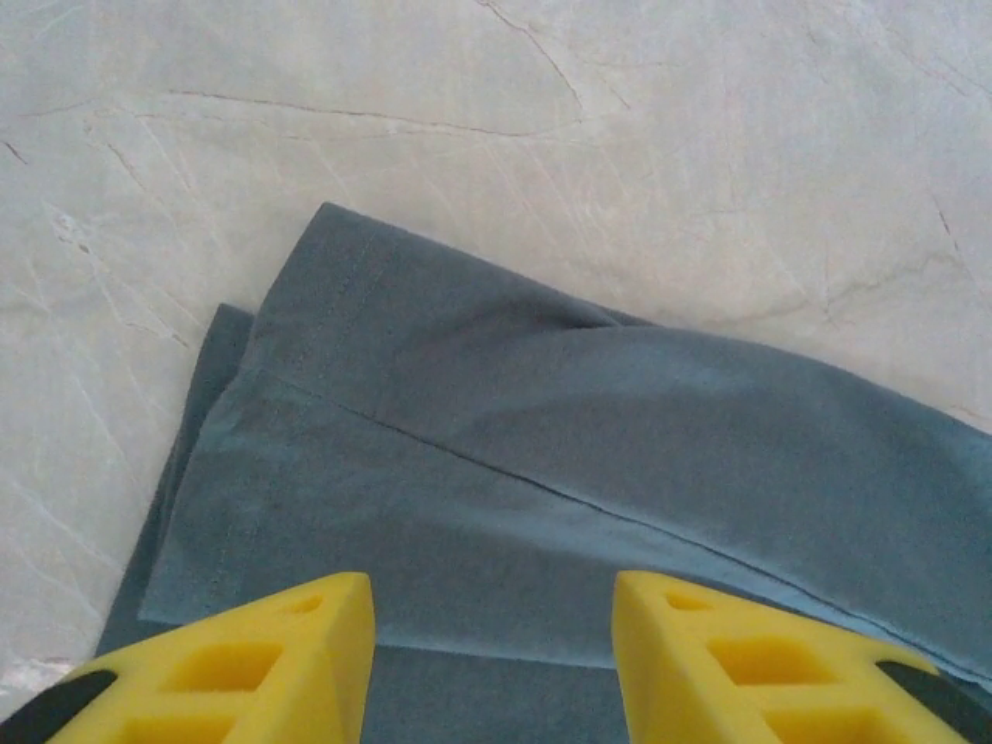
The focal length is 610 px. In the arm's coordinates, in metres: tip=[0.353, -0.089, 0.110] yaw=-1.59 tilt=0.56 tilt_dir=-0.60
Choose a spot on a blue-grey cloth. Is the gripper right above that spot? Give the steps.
Blue-grey cloth: pixel (470, 434)
Where the gripper would land: (395, 501)
Error right in the picture: about 0.021 m
Error up in the picture: about 0.018 m
Picture right, in the arm's axes = (cos(yaw), sin(yaw)) = (cos(-1.59), sin(-1.59)) = (-0.019, -1.000)
Picture up, in the arm's axes = (-sin(yaw), cos(yaw)) = (1.000, -0.019)
Move = error right * picture right + error up * picture up = 0.021 * (-0.019, -1.000) + 0.018 * (1.000, -0.019) = (0.018, -0.021) m
New position = tip + move = (0.353, -0.089) + (0.018, -0.021) = (0.371, -0.110) m
Distance to move = sqrt(0.018^2 + (-0.021)^2) = 0.028 m
Lined up (within 0.02 m)? 0.028 >= 0.02, so no
